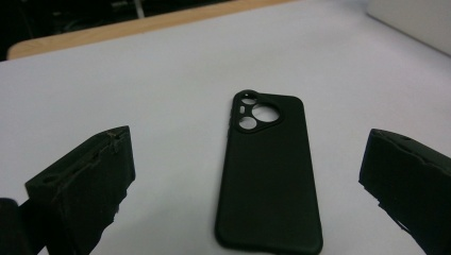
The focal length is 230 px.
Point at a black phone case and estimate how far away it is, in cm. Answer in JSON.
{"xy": [268, 222], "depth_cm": 17.0}
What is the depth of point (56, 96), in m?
0.269
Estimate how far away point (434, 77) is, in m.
0.305
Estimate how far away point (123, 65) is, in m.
0.311
